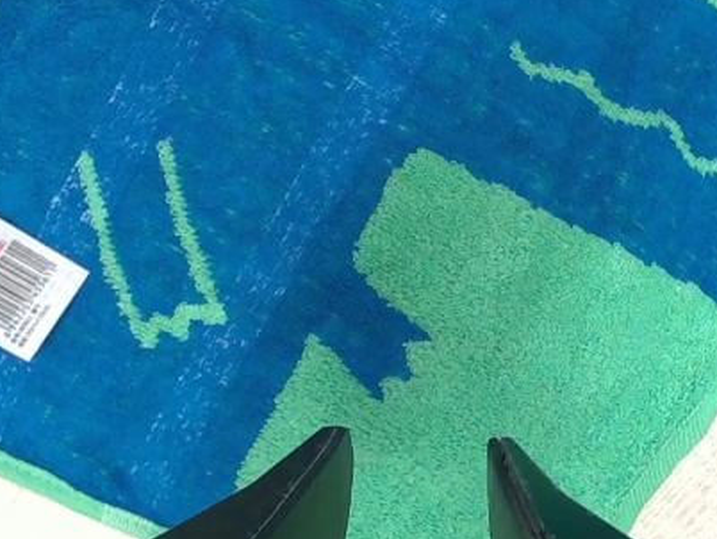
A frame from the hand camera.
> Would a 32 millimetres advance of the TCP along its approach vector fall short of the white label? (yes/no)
yes
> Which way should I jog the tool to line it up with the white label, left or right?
left
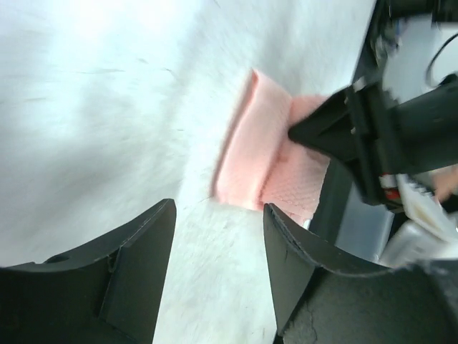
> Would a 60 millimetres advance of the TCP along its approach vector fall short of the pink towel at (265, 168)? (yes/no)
yes
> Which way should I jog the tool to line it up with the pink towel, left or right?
right
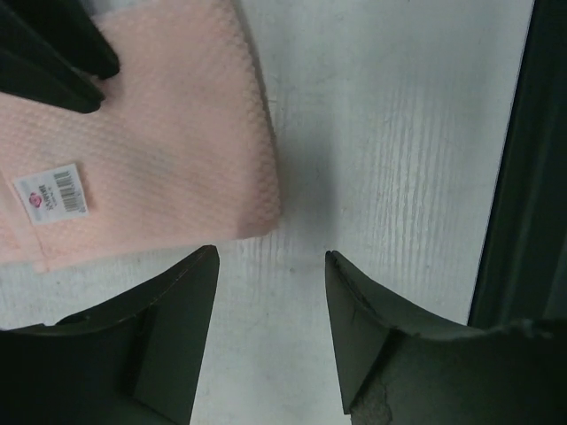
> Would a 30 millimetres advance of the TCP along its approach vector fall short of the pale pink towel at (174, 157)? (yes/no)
yes
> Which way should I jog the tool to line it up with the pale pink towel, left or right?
left
